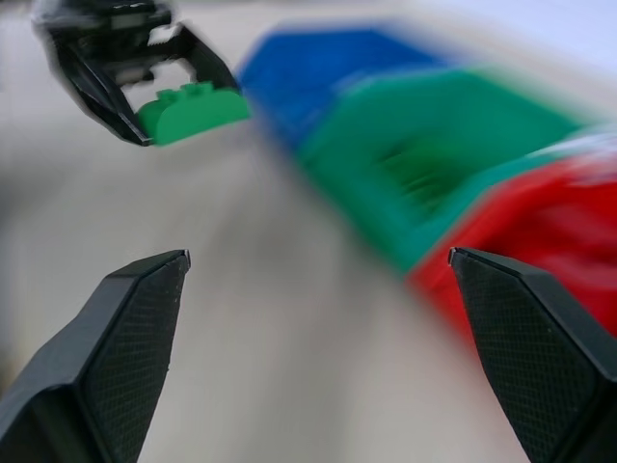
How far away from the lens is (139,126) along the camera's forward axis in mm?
199

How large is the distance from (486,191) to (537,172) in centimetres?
3.3

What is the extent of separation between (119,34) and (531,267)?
0.240 m

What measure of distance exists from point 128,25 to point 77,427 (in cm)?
22.8

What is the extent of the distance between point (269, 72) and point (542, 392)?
33.4cm

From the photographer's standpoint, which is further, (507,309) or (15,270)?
(15,270)

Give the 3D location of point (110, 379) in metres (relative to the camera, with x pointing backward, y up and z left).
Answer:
(-0.060, -0.024, 0.031)

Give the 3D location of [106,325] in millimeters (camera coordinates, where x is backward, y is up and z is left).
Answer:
(-62, -16, 32)

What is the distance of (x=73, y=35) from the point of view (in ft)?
0.660

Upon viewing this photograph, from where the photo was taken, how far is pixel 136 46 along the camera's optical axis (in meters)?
0.229

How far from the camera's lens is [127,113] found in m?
0.195

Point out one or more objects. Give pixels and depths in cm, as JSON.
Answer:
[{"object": "green block", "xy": [192, 110], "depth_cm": 21.2}]

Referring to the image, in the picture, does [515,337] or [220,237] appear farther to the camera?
[220,237]

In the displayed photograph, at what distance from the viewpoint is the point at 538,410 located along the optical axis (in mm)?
66

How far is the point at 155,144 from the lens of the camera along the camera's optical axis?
0.205 m

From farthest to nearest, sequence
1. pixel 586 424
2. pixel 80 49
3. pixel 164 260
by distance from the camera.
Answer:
pixel 80 49 > pixel 164 260 > pixel 586 424

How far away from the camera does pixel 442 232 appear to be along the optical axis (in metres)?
0.203

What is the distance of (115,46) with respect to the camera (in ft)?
0.726
